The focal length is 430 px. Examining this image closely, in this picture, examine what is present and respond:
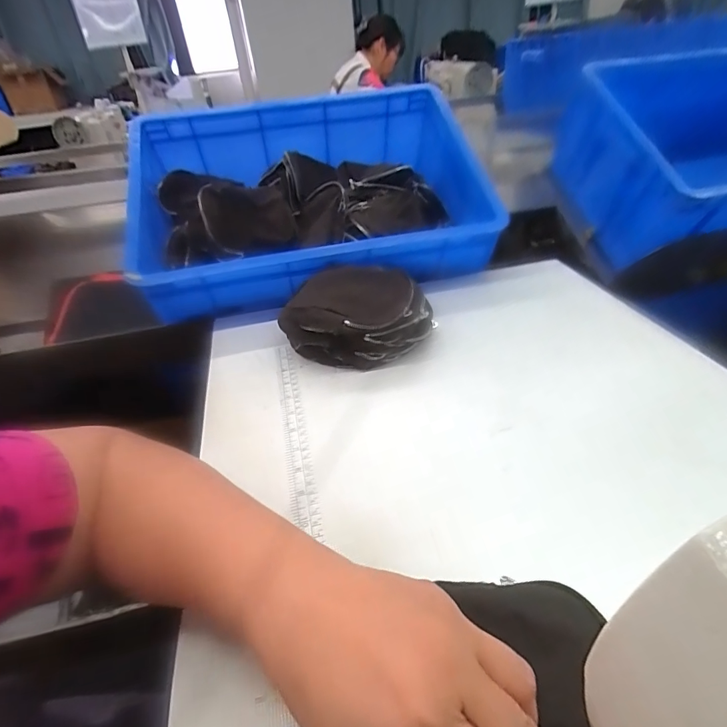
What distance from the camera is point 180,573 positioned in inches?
9.76

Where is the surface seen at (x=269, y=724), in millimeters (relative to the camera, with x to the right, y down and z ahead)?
(-51, 197, 234)

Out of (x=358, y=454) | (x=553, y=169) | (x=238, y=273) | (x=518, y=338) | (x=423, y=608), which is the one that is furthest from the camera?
(x=553, y=169)

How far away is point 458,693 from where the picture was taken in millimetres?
172

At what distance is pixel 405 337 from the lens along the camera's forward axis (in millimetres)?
477

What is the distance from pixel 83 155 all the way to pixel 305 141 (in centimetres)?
79.4

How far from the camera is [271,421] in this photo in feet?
1.394

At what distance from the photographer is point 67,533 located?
10.09 inches

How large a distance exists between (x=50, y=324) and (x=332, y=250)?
538 millimetres

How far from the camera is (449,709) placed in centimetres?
16.8

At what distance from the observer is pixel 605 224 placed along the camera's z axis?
2.607 feet

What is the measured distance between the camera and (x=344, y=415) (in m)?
0.454

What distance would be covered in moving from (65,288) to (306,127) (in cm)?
53.8

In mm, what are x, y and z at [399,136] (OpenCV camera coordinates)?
(68, -433, 817)

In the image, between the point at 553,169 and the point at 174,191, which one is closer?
the point at 174,191

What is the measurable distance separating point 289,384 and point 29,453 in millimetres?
245

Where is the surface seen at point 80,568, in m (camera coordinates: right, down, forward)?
(-0.176, 0.128, 0.267)

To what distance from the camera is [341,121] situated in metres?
0.760

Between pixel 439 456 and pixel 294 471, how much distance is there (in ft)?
0.553

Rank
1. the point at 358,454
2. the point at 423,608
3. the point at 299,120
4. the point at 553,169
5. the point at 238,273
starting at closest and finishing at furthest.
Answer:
the point at 423,608 → the point at 358,454 → the point at 238,273 → the point at 299,120 → the point at 553,169

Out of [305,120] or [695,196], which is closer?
[695,196]

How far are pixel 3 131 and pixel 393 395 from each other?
0.920 meters

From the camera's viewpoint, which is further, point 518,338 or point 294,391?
point 518,338
